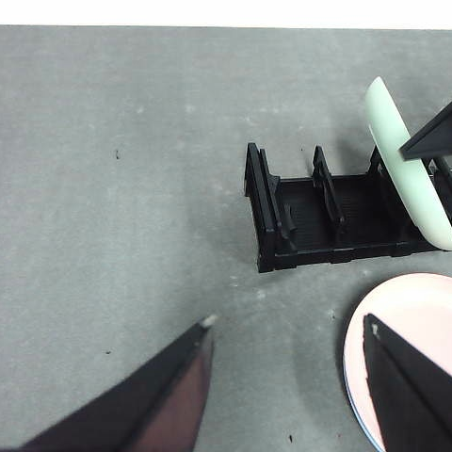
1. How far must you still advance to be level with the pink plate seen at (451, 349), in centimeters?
25.9
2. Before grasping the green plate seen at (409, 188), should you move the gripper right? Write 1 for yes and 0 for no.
1
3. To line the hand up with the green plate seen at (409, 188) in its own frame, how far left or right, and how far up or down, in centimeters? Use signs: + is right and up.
(+10.4, -2.9)
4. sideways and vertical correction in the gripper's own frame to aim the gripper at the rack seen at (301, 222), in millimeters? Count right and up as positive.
(+13, -97)
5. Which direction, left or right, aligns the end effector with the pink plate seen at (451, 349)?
right
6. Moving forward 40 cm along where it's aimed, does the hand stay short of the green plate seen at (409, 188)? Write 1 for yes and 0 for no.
0
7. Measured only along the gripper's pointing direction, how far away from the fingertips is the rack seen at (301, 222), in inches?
14.1
